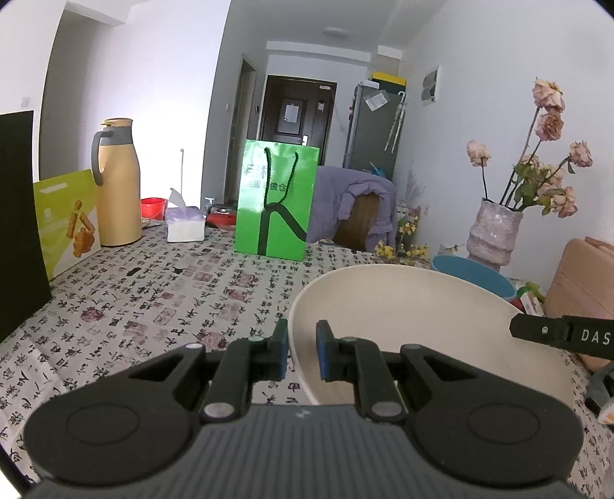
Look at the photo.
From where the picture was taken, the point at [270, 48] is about 401 cm away.
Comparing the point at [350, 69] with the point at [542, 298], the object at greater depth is the point at [350, 69].
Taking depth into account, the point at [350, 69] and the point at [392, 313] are 539 cm apart.
